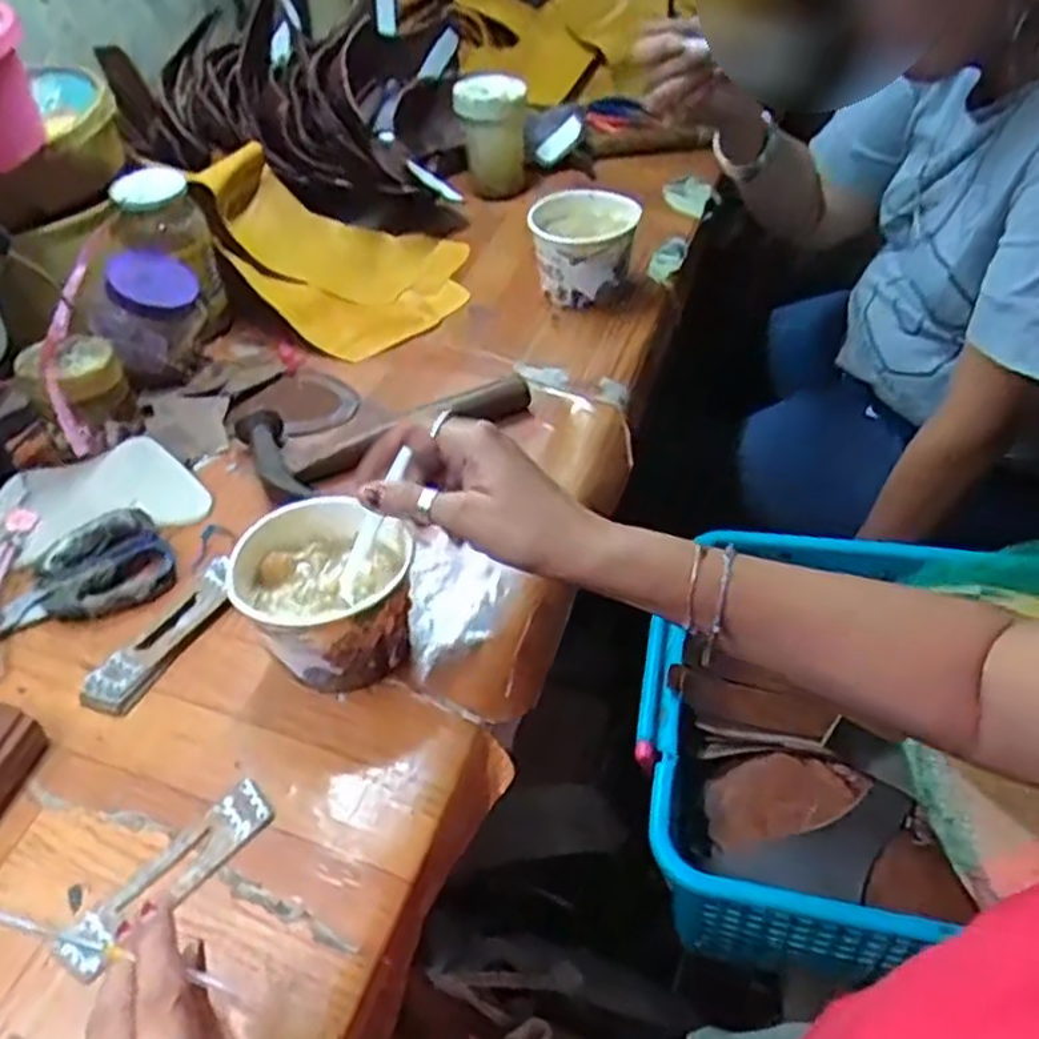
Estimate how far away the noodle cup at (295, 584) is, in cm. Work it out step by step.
Edge pixels: (321, 496), (321, 692)
Physical size parallel to the image plane: about 11.3 cm
Apparent size = 692 - 496 = 196 px
Focal length: about 870 px
Distance from the camera = focal length * physical size / apparent size = 870 * 11.3 / 196 = 50.2 cm
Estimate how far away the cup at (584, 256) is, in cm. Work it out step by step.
Edge pixels: (582, 188), (582, 309)
Physical size parallel to the image plane: about 10.9 cm
Apparent size = 309 - 188 = 121 px
Distance from the camera = focal length * physical size / apparent size = 870 * 10.9 / 121 = 78.4 cm
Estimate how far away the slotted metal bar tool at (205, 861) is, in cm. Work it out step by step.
Edge pixels: (64, 967), (262, 793)
Physical size parallel to the image plane: about 12.8 cm
Apparent size = sqrt((262 - 64)^2 + (967 - 793)^2) = 264 px
Distance from the camera = focal length * physical size / apparent size = 870 * 12.8 / 264 = 42.2 cm
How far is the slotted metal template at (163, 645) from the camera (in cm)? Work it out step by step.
Edge pixels: (80, 701), (229, 563)
Physical size parallel to the image plane: about 12.4 cm
Apparent size = sqrt((229 - 80)^2 + (701 - 563)^2) = 203 px
Distance from the camera = focal length * physical size / apparent size = 870 * 12.4 / 203 = 53.1 cm
